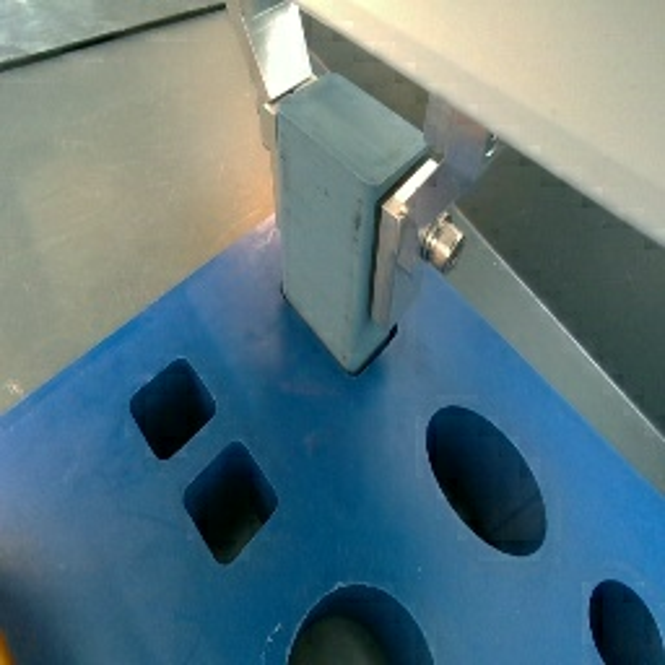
the surface at <276, 442> camera distance:
5 inches
the surface at <138, 61> distance to camera:
12 inches
camera-to-surface at <149, 468> distance:
5 inches
range to the surface at <136, 533>:
5 inches
lens-to-surface at <406, 203> distance:
4 inches
